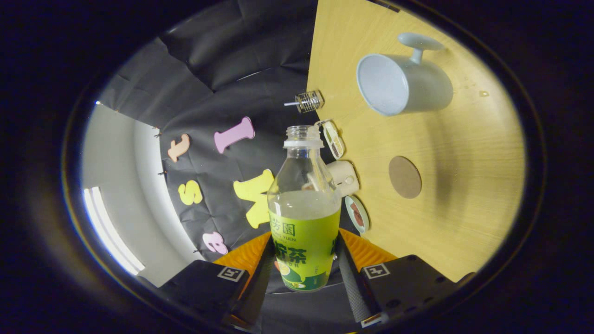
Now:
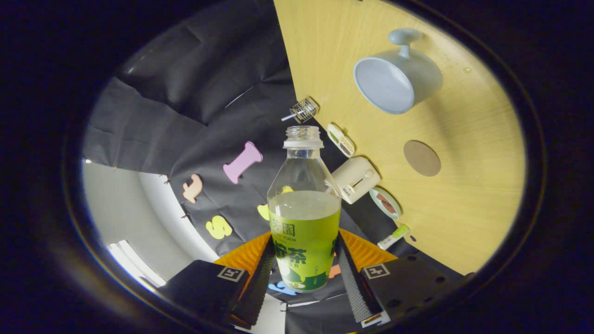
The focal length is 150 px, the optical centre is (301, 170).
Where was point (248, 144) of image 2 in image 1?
[245, 118]
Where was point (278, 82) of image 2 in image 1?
[295, 70]
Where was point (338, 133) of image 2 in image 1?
[333, 132]
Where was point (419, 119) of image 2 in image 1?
[414, 135]
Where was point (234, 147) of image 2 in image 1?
[231, 118]
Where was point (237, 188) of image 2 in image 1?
[221, 158]
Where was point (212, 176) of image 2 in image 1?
[201, 140]
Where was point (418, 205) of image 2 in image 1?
[386, 223]
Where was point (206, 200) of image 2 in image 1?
[187, 162]
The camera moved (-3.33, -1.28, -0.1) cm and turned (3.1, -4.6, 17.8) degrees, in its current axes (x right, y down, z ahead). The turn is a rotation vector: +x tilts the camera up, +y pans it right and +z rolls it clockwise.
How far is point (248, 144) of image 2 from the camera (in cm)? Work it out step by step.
In image 1: (245, 118)
Lens distortion: too large to triangulate
Depth ≈ 84.5 cm
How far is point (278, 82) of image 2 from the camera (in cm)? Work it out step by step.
In image 1: (295, 70)
Lens distortion: too large to triangulate
Depth ≈ 79.8 cm
